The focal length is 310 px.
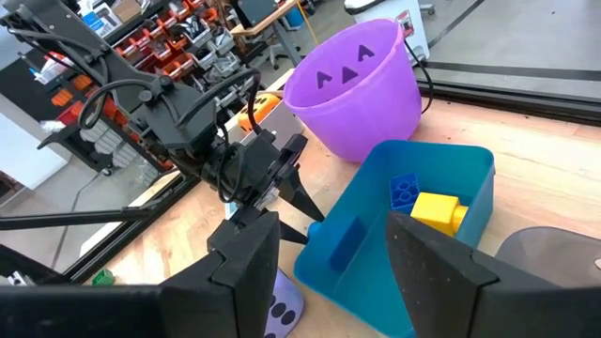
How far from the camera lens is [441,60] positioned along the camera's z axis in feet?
6.800

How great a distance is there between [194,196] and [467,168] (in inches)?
20.76

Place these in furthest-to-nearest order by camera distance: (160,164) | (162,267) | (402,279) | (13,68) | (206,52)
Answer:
(13,68), (160,164), (206,52), (162,267), (402,279)

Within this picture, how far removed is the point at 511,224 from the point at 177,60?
2.206 m

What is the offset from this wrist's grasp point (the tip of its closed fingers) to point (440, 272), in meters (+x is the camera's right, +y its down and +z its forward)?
(0.022, 0.005, -0.039)

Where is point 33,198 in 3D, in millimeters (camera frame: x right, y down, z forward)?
(-4225, 434, 4703)

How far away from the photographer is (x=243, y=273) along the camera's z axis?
0.063 meters

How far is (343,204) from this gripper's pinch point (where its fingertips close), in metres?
0.219

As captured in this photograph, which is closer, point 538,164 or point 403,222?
point 403,222

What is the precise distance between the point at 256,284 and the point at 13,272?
735mm

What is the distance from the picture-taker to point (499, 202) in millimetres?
298

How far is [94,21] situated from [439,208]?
2.266 meters

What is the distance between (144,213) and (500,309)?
2.309ft

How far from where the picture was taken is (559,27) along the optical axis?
170.0 cm

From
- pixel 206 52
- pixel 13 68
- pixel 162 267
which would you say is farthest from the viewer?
pixel 13 68

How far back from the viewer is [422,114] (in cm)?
44.9

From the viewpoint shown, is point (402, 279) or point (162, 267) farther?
point (162, 267)

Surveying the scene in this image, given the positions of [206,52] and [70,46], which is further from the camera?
[206,52]

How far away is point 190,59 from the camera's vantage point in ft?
6.736

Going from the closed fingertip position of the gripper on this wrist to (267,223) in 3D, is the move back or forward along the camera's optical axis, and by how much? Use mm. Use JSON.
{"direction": "back", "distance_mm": 18}

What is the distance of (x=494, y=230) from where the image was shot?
282mm

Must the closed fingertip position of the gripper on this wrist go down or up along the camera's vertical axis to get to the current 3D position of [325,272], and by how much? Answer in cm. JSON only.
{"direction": "down", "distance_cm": 8.9}

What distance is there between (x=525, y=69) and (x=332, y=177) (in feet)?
5.623

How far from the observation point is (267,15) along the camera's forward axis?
2.140 meters

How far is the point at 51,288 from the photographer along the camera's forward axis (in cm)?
3.4

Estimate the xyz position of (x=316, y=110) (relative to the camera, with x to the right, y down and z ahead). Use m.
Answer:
(0.018, -0.072, 0.361)

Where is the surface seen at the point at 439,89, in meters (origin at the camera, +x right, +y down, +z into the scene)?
(0.202, -0.119, 0.441)
